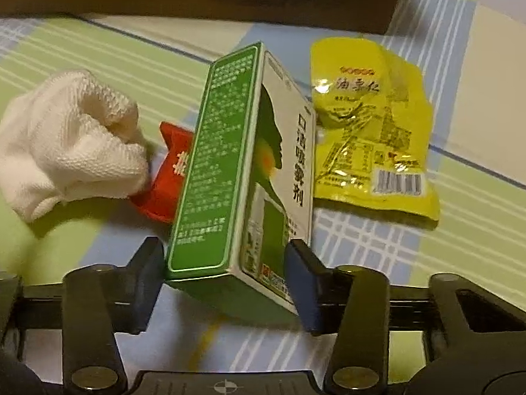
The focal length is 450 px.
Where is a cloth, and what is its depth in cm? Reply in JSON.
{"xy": [68, 140], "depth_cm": 17.8}
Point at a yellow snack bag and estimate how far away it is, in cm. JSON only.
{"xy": [369, 99], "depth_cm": 24.0}
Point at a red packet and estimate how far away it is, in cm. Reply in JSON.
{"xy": [158, 202], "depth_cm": 19.3}
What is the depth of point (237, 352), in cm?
17.7
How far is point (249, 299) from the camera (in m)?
0.139
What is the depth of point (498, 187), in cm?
22.5
